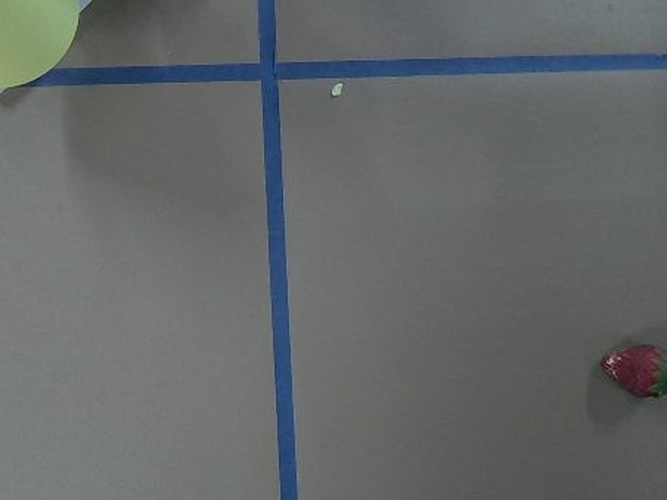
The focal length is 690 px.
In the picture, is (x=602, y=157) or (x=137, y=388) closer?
(x=137, y=388)

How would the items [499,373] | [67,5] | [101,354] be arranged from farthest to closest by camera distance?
[499,373] → [101,354] → [67,5]

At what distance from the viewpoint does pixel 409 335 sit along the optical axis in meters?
0.404

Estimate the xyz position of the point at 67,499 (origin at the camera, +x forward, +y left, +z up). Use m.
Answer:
(0.373, 0.151, -0.142)

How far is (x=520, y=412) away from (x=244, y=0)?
11.39 inches

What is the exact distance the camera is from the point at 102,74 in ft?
1.278

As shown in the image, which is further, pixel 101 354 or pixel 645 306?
pixel 645 306

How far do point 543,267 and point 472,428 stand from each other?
0.104 m

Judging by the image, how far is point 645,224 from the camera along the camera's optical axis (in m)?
0.426

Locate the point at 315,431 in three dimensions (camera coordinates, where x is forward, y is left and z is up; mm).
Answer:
(394, 11, -105)

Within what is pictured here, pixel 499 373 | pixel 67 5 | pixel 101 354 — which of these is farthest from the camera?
pixel 499 373

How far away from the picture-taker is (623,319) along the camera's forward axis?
0.422 metres

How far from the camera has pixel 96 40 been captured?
0.390 meters

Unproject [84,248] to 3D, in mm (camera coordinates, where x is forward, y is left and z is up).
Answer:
(382, 141, 1)

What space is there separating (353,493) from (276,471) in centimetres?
4.7

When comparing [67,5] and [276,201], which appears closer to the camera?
[67,5]

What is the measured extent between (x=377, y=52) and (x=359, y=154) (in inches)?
2.37

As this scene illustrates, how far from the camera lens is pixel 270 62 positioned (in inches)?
15.84

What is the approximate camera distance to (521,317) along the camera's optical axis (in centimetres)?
41.3

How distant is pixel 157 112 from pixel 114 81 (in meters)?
0.030

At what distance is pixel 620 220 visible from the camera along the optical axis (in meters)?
0.425

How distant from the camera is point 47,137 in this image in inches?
15.08

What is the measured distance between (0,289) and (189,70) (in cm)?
16.5
